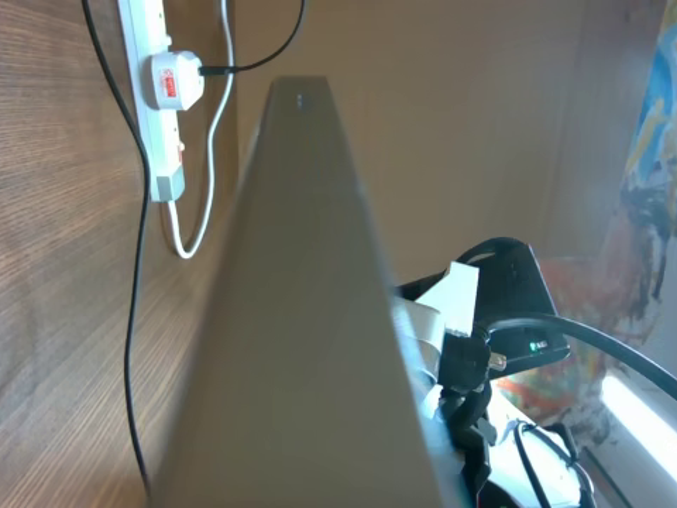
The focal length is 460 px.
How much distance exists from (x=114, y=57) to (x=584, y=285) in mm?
2802

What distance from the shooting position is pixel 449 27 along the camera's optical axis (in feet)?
2.764

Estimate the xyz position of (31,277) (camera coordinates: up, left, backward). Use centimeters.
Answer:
(-1.5, 19.4, -27.4)

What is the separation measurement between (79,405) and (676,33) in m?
2.874

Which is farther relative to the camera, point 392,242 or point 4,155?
point 392,242

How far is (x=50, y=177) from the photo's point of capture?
0.289m

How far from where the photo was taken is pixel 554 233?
0.992 metres

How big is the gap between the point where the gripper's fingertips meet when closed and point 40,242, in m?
0.266

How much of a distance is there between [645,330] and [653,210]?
721 millimetres

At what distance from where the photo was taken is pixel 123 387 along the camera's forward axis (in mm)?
412

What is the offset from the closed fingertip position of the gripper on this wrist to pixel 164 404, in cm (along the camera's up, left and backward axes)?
(-14.5, 19.9, -43.4)

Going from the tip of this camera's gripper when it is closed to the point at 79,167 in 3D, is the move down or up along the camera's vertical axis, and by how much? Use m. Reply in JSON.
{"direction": "up", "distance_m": 0.098}

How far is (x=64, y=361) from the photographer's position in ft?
1.029

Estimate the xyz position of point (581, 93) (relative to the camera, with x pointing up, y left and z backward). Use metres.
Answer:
(0.305, -0.461, -0.902)

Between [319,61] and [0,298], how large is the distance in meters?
0.723

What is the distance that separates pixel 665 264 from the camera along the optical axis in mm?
2658

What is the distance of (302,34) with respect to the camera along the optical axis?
82.6 cm

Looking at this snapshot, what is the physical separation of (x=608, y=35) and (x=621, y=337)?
2.411 metres

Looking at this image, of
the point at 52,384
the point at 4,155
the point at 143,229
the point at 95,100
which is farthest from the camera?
the point at 143,229

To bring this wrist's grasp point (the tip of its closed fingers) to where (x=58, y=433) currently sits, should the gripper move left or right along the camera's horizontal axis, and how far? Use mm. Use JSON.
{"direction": "left", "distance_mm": 191}

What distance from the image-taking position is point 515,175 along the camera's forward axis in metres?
0.942

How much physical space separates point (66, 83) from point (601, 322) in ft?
9.920

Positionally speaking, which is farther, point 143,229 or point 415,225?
point 415,225

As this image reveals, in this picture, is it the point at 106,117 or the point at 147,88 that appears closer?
the point at 106,117

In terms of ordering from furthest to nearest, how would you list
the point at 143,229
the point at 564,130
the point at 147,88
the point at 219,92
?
1. the point at 564,130
2. the point at 219,92
3. the point at 143,229
4. the point at 147,88

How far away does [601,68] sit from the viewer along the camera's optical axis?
889 millimetres

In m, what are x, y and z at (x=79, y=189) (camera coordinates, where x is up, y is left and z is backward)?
(0.048, 0.192, -0.325)
